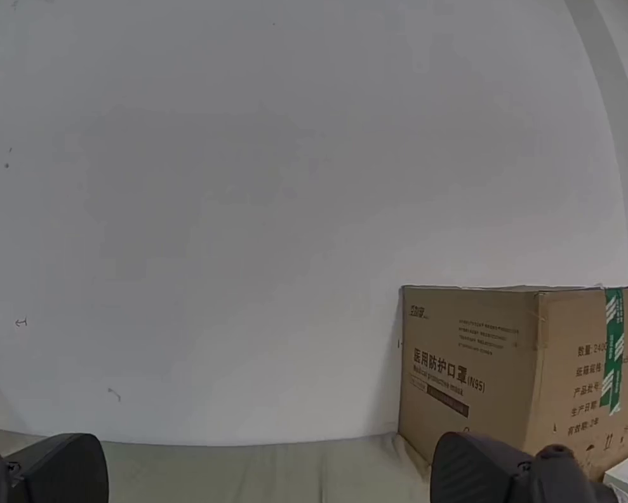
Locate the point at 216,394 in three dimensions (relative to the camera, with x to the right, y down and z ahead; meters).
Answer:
(-0.289, 0.434, 1.006)

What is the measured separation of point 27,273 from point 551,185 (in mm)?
1986

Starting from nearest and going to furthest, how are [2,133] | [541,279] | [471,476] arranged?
[471,476] → [2,133] → [541,279]

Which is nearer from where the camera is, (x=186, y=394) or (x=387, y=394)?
(x=186, y=394)

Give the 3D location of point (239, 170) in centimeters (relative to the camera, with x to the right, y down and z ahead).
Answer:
(-22.7, -25.3, 108.3)

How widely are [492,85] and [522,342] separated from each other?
115.0cm

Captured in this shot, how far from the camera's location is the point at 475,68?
1284mm

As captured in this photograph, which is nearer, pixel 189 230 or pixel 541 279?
pixel 189 230

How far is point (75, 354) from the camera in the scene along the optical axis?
920 millimetres

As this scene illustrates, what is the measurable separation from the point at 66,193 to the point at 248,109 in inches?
25.53

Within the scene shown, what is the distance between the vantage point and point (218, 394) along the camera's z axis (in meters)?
1.007

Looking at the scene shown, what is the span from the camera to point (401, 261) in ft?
3.819

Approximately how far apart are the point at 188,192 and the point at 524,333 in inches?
37.53

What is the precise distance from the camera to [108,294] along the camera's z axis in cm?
96.5

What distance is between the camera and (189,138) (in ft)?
3.476

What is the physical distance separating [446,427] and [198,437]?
0.732m

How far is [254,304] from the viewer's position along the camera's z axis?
105.8 cm

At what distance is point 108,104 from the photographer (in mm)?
1010

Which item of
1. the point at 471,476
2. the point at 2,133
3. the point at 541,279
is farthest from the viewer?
the point at 541,279

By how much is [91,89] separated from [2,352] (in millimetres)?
949

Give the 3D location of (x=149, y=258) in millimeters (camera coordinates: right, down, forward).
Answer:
(-490, 17, 1002)

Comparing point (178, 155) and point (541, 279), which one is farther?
point (541, 279)

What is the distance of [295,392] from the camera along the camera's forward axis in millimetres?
1057
